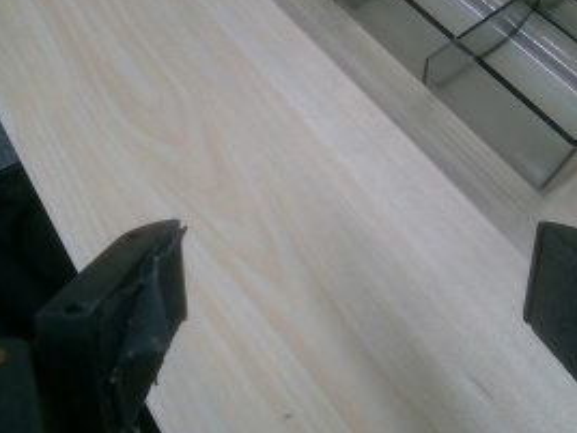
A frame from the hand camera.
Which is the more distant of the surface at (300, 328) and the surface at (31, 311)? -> It's the surface at (31, 311).
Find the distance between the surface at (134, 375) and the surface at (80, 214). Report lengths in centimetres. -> About 13.9cm apart.
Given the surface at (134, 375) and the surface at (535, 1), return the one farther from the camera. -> Looks like the surface at (535, 1).
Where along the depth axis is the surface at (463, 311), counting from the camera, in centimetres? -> The camera is 15.9cm from the surface at (463, 311).
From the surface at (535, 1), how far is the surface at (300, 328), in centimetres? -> roughly 15.8cm
